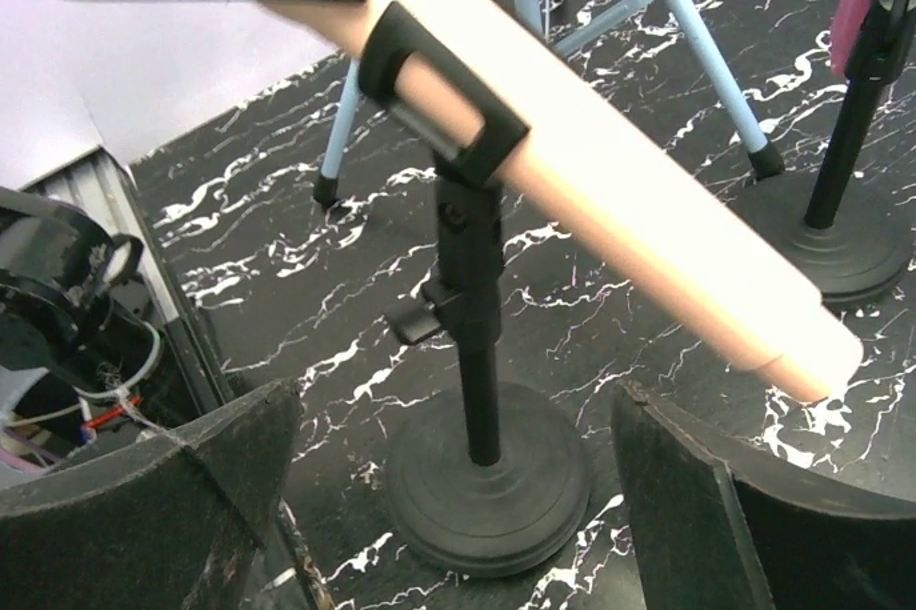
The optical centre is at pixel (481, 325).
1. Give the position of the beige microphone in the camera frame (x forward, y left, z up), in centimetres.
(14.7, -3.0, 3.7)
